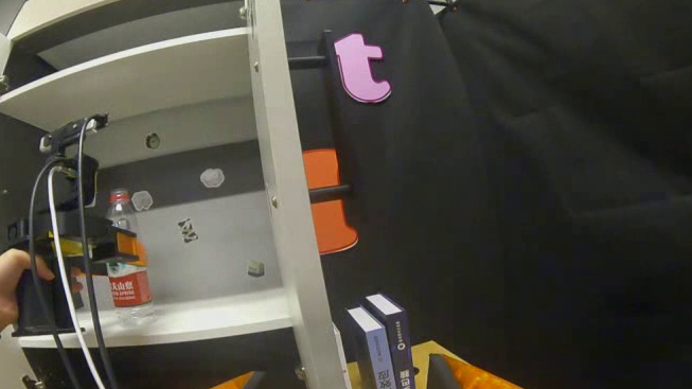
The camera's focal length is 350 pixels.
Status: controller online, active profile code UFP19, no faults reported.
[request] distance camera the spot at 387,22
Roughly is fine.
[reply] 43 inches.
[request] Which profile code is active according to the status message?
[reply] The active profile code is UFP19.
[request] Which of these is closer to the viewer: the spot at 215,280 or the point at pixel 134,64?
[reply] The point at pixel 134,64.
[request] Of the spot at 181,27 and the spot at 548,348, which is a longer way from the camera?
[reply] The spot at 548,348.
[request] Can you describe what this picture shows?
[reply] A hand-held gripper device reaches toward a clear plastic bottle with a red cap on a white shelf, next to a black backdrop with a pink letter t and two thick books standing below it.
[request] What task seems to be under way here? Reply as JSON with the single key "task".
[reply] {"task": "grasping a plastic water bottle on a shelf with a hand-held gripper"}
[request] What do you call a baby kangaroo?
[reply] A joey.
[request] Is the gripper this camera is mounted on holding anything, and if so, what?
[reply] Nothing that can be seen.
